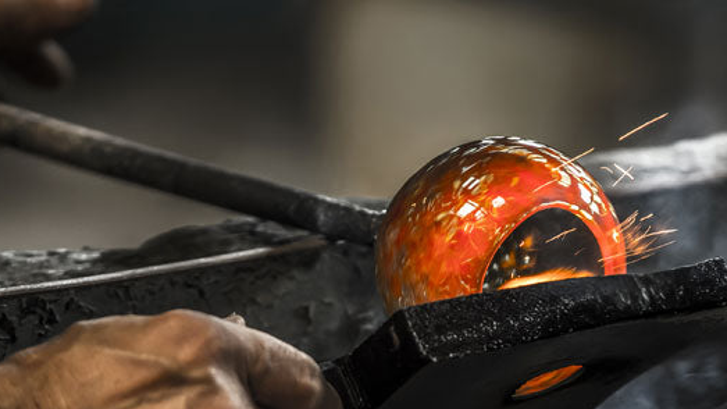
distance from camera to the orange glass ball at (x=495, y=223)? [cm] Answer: 62.8 centimeters.
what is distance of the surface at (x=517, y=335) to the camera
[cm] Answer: 57.4 centimeters.
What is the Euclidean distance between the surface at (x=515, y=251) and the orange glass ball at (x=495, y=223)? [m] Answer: 0.016 meters.
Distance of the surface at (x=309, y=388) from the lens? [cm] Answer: 57.2 centimeters.
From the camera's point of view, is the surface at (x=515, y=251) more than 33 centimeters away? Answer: Yep.
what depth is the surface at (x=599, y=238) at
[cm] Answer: 64.5 centimeters.
